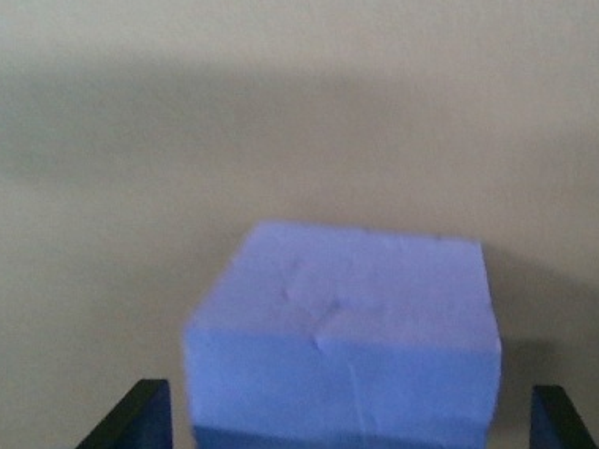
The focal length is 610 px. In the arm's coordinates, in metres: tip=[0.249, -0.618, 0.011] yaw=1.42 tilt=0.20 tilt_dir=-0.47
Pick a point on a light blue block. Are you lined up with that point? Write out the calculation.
Light blue block: pixel (345, 351)
Where the gripper would land: (352, 415)
Gap right in the image ≈ 0.004 m
Gap up in the image ≈ 0.040 m
Image right, in the arm's axes = (cos(yaw), sin(yaw)) = (cos(1.42), sin(1.42)) = (0.150, 0.989)
Image up, in the arm's axes = (-sin(yaw), cos(yaw)) = (-0.989, 0.150)
Move = gap right · image right + gap up · image up = 0.004 · (0.150, 0.989) + 0.040 · (-0.989, 0.150) = (-0.039, 0.010) m
New position = tip + move = (0.249, -0.618) + (-0.039, 0.010) = (0.210, -0.608) m
Length of the move = √((-0.039)² + 0.010²) = 0.040 m
Lined up (within 0.02 m)? 0.040 ≥ 0.02, so no
